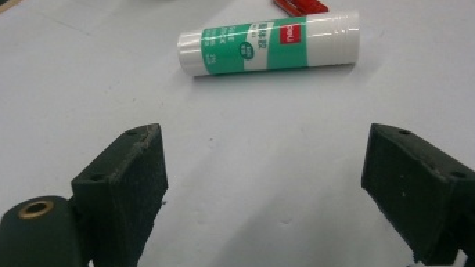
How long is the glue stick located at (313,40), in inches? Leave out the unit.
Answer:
3.7
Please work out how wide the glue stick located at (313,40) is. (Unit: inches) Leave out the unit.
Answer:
0.9
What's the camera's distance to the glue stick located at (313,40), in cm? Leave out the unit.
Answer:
15.0
